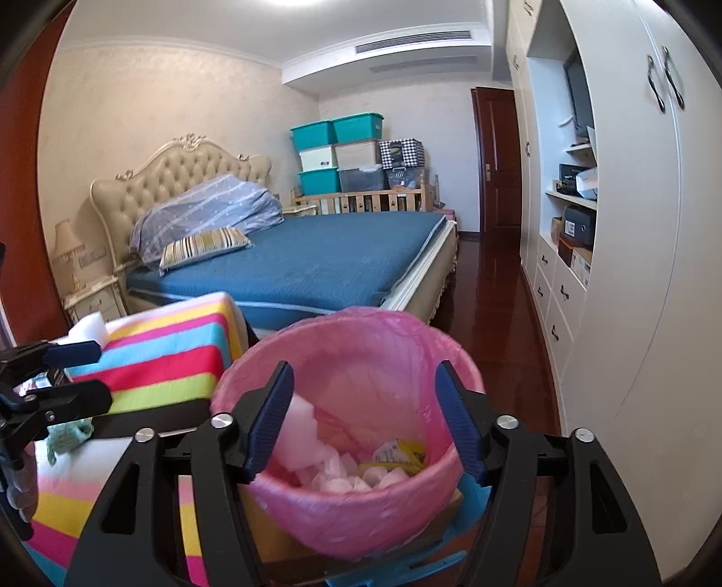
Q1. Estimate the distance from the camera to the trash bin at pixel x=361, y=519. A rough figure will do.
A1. approx. 13 centimetres

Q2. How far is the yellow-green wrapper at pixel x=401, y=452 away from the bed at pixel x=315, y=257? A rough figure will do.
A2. approx. 96 centimetres

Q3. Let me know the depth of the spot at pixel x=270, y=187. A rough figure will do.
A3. approx. 305 centimetres

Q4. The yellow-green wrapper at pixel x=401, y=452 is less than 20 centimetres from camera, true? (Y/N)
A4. N

